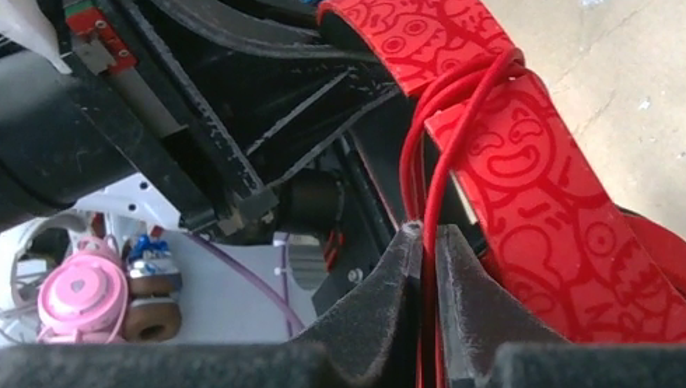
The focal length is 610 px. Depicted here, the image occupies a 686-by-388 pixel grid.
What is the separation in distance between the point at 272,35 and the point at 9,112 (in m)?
0.078

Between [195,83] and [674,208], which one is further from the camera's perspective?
[674,208]

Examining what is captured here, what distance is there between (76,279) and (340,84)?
726mm

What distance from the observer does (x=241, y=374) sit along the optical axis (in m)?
0.035

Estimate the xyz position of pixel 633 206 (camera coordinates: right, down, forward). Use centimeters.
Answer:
(17.3, 0.8, 34.3)

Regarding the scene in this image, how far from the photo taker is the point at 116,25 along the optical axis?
0.162 m

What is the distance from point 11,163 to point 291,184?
14.34 inches

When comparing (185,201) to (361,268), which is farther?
(361,268)

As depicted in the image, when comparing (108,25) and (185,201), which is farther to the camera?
(185,201)

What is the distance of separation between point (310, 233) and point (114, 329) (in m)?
0.404

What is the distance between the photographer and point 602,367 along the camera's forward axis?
0.104 feet

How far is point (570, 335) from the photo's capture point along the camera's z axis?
0.381 ft

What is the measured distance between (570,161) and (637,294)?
3.1cm

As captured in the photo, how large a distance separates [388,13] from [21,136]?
112 mm

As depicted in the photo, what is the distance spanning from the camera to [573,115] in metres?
0.387

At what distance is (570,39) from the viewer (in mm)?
394

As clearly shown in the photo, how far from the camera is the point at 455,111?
13.6cm

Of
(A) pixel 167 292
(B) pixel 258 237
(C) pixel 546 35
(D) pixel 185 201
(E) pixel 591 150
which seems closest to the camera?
(D) pixel 185 201

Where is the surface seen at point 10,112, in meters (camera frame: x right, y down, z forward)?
(-0.093, -0.023, 0.186)

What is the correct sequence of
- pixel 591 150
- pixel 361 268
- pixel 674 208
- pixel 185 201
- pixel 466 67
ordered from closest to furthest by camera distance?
pixel 466 67
pixel 185 201
pixel 674 208
pixel 591 150
pixel 361 268

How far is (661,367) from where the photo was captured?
0.102 feet

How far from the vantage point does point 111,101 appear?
173 mm

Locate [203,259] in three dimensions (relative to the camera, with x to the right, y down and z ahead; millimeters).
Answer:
(-184, 88, 862)
